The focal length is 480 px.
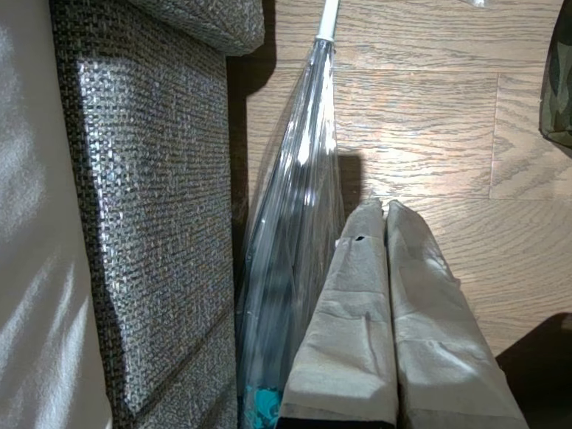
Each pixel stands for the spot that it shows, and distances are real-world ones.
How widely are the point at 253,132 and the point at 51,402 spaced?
0.39 metres

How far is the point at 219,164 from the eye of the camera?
1.314 feet

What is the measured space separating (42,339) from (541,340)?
522 mm

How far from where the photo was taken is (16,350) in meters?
0.18

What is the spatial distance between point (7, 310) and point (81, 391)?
58 mm

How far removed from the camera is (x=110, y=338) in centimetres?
24.5

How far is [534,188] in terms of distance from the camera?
502 millimetres

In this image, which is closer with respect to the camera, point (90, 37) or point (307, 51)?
point (90, 37)

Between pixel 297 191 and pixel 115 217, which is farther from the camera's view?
pixel 297 191

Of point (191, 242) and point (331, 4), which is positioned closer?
point (191, 242)

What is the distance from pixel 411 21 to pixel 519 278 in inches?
12.04

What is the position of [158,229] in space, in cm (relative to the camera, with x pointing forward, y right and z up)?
(27.8, -7.2, -0.9)

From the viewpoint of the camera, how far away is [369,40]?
0.51 m

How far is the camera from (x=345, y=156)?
0.53 metres

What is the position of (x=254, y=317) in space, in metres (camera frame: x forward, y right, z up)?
(0.499, -0.033, -0.107)

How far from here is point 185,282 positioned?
320 millimetres

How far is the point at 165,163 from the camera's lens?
0.29 m

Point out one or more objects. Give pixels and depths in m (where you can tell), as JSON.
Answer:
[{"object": "clear umbrella", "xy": [297, 211]}, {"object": "couch", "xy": [152, 189], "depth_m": 0.271}]
